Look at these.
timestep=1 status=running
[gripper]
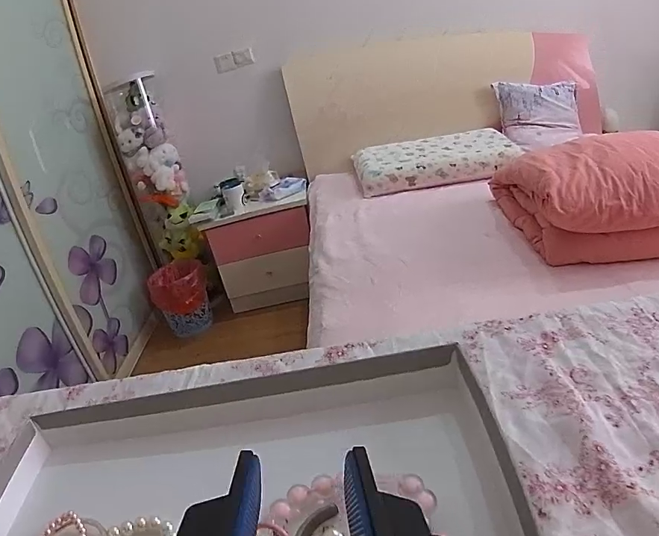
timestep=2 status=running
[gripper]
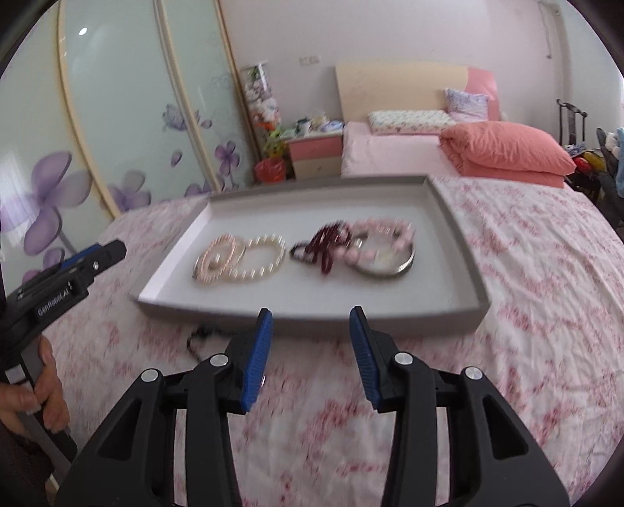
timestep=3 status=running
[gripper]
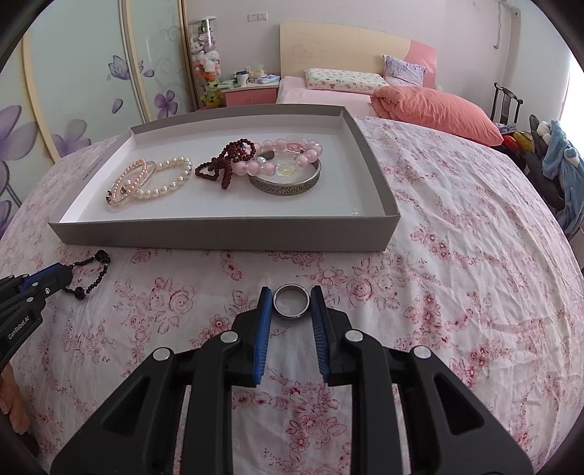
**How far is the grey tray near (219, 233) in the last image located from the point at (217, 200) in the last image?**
They're about 0.06 m apart.

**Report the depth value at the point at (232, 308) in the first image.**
2.15 m, roughly.

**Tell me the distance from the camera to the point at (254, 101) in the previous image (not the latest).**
Roughly 1.73 m.

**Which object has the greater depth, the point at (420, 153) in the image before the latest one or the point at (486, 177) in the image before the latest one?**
It would be the point at (420, 153) in the image before the latest one.

